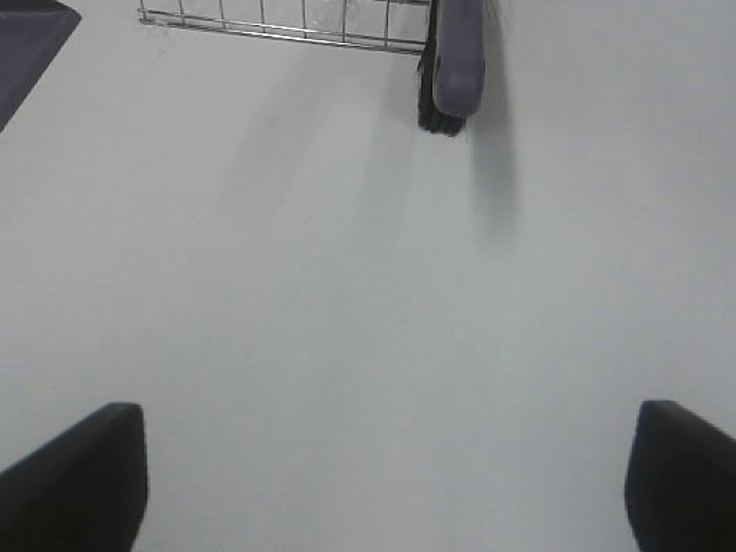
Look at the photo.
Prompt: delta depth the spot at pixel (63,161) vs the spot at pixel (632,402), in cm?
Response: About 11.4 cm

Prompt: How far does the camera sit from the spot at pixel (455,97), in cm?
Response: About 36.0 cm

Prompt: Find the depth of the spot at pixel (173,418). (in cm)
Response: About 38.5 cm

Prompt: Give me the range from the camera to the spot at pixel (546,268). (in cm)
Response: About 45.8 cm

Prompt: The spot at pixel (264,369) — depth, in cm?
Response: About 40.5 cm

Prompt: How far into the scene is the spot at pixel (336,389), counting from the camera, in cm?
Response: About 39.9 cm

